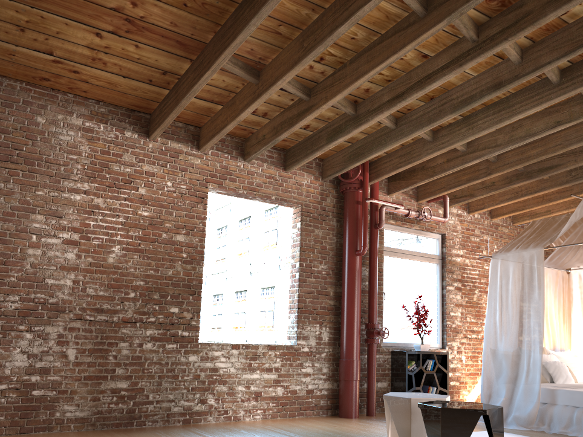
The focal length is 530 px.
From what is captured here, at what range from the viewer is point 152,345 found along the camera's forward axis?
222 inches

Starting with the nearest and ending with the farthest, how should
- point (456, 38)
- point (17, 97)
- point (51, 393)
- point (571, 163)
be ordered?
point (456, 38), point (51, 393), point (17, 97), point (571, 163)

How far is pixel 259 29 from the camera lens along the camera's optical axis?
460 cm

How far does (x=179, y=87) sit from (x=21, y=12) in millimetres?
1410

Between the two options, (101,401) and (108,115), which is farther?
(108,115)

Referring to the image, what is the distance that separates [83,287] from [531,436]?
16.1 feet

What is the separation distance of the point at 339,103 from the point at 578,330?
502 centimetres

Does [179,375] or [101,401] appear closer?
[101,401]

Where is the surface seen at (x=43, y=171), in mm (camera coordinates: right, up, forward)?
(-2449, 451, 5429)

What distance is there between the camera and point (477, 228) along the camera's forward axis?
877 centimetres

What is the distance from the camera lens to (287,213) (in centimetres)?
2864

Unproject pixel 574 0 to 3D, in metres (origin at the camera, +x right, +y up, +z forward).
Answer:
(1.96, 1.51, 3.76)

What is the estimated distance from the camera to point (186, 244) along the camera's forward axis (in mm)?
6059

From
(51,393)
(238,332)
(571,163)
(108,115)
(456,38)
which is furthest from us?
(238,332)

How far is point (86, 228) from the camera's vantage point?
5.54 metres

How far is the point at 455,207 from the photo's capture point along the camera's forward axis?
855 cm

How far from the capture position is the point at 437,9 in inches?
160

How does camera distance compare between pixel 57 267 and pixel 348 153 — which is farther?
pixel 348 153

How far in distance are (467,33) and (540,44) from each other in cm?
76

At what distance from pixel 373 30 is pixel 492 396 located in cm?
455

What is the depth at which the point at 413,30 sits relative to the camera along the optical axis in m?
4.26

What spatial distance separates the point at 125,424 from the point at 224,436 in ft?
3.57

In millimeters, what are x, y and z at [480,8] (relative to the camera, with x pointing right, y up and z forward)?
(1475, 1643, 4263)
